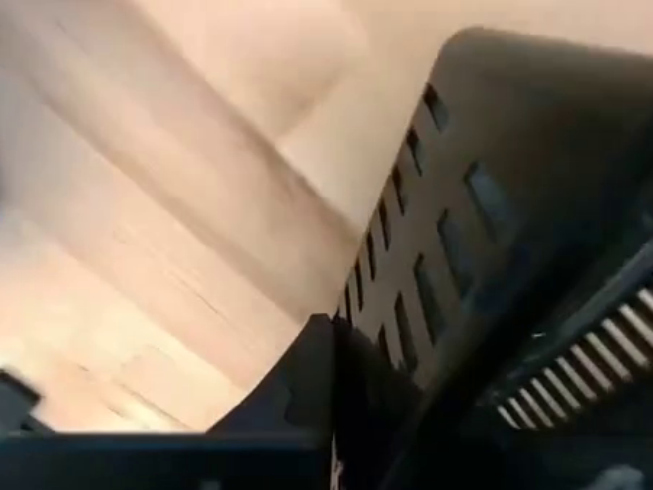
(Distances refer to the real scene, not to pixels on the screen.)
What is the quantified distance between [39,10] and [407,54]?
0.380 ft

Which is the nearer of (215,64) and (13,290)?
(215,64)

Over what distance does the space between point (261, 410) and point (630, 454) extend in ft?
0.136

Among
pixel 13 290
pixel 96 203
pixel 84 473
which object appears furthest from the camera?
pixel 13 290

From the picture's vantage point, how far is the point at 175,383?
0.207 metres

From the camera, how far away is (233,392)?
20.5cm

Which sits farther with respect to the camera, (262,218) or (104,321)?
(104,321)

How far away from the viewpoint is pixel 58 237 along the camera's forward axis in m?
0.179

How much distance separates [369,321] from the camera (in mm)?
95

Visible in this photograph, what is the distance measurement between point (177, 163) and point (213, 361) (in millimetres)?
87

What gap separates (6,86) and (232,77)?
0.265 feet

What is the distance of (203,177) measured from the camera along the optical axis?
16.3 cm

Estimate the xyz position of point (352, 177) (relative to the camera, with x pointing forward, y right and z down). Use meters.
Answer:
(0.158, 0.008, -0.022)

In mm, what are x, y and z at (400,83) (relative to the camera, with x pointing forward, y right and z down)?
(144, 22, -48)

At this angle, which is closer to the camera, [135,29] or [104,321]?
[135,29]

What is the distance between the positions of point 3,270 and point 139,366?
0.070 m

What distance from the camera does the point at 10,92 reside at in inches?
6.11

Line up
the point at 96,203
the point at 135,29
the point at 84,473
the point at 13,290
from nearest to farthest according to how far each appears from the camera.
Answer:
the point at 84,473
the point at 135,29
the point at 96,203
the point at 13,290

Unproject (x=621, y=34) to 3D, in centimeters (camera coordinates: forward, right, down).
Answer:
(13.4, 8.0, -5.7)

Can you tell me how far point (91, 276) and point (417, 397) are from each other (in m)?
0.165

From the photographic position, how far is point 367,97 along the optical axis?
146 mm

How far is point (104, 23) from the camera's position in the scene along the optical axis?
14.3 centimetres

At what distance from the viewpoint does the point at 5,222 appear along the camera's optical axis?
0.586 feet
